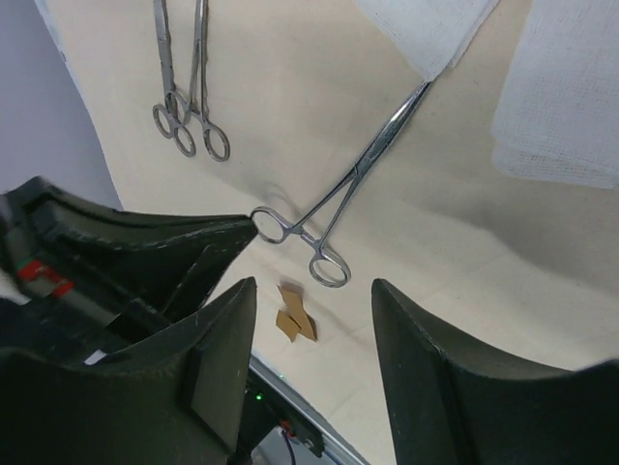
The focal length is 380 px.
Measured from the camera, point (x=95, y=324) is 6.7 inches away.
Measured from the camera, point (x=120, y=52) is 11.8 inches away.
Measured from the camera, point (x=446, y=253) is 6.8 inches away.
